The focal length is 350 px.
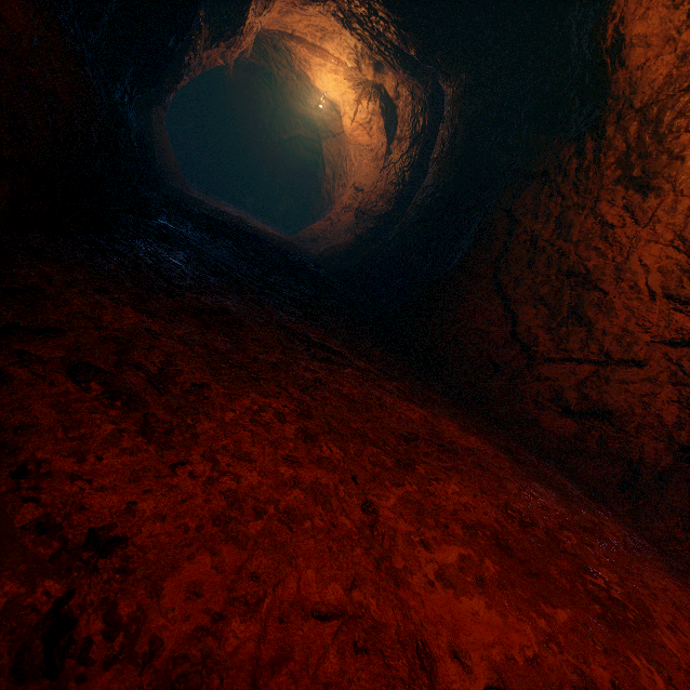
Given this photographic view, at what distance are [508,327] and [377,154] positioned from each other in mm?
8039

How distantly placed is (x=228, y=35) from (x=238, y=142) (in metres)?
7.83

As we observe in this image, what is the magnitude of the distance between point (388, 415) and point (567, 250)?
133 inches

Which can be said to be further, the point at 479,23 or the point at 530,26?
the point at 479,23

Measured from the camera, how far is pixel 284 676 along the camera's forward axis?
77cm

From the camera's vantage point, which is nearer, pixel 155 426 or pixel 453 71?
pixel 155 426

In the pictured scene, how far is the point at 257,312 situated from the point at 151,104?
19.9 ft

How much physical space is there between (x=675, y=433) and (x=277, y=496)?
3734 millimetres

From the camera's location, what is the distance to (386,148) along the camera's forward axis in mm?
9525

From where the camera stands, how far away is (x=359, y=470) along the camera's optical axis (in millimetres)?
1601

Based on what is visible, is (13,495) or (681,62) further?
(681,62)

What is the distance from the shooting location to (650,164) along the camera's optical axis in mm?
3494

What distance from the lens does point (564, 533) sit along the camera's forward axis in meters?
1.88

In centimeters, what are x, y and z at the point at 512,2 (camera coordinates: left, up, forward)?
(-236, 484, 490)

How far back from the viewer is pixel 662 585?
1.86 m

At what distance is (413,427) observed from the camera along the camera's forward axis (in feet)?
7.89

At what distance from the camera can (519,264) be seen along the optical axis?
451 centimetres

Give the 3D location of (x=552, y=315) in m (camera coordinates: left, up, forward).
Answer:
(-2.45, 0.35, 4.10)

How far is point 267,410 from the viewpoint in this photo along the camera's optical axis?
170cm

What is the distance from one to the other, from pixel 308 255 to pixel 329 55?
19.0 feet

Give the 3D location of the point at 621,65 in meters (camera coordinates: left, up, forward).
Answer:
(-2.82, 2.85, 3.53)

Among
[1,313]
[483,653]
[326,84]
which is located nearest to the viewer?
[483,653]

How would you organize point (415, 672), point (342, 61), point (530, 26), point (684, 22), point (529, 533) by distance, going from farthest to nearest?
point (342, 61) → point (530, 26) → point (684, 22) → point (529, 533) → point (415, 672)
